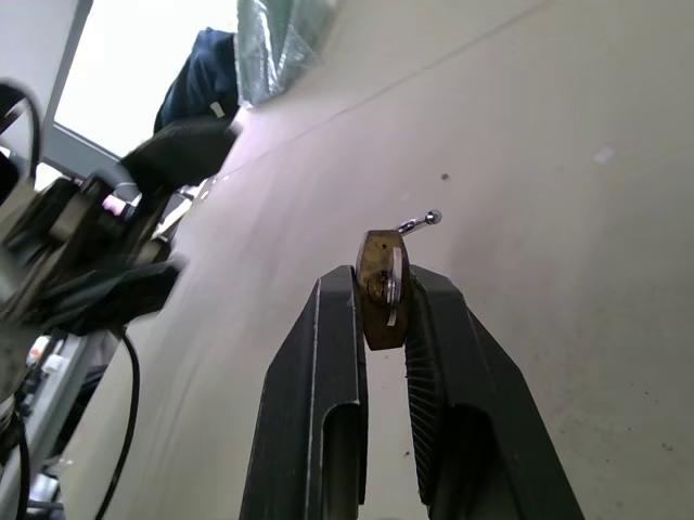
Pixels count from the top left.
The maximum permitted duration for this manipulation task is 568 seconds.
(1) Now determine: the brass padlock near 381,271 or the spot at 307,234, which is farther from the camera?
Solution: The spot at 307,234
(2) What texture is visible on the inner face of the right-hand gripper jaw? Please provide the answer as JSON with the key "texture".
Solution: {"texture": "ridged"}
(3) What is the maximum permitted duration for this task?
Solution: The maximum permitted duration is 568 seconds.
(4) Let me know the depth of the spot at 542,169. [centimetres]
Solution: Approx. 15.3 centimeters
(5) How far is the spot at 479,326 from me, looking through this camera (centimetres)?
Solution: Approx. 7.2 centimeters
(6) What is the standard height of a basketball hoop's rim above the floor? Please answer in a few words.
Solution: Ten feet (about 3.05 metres)
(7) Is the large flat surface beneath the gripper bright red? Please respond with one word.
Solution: No
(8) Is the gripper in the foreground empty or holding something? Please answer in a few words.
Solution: Holding something
